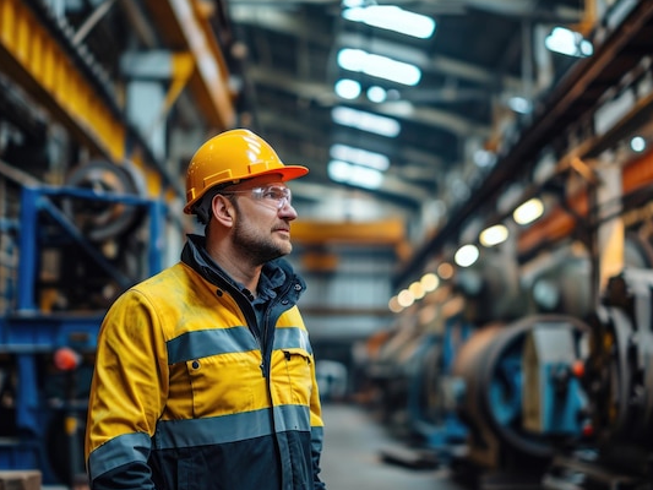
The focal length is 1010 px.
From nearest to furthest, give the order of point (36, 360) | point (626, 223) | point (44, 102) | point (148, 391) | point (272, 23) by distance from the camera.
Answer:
point (148, 391) → point (36, 360) → point (44, 102) → point (626, 223) → point (272, 23)

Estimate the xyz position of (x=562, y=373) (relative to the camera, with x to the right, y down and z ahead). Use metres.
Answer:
(1.97, 1.07, 8.37)

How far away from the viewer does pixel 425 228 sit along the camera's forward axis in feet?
96.1

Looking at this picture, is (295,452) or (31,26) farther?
(31,26)

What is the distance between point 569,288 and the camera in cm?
1095

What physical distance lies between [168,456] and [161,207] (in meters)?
5.61

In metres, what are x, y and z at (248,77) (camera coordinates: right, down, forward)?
(-1.43, -3.06, 18.41)

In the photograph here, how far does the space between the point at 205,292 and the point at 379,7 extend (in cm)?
1447

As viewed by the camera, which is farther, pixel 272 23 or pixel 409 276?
pixel 409 276

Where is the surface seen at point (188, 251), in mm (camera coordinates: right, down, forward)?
(-360, 18, 2624)

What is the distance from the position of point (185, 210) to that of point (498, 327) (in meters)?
8.60

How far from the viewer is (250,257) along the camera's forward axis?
105 inches

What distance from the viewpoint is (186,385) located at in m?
2.43

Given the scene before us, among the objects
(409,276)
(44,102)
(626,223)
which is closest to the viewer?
(44,102)

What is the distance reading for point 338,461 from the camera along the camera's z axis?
1375cm

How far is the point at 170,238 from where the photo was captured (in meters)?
14.4

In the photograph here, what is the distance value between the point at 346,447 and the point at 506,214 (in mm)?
6130

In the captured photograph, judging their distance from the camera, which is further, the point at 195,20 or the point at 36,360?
the point at 195,20

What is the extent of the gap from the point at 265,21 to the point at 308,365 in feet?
54.7

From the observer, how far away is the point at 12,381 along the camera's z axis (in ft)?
30.7

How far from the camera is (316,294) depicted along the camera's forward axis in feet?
110

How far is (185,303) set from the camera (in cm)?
250

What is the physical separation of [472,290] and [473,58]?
800 cm
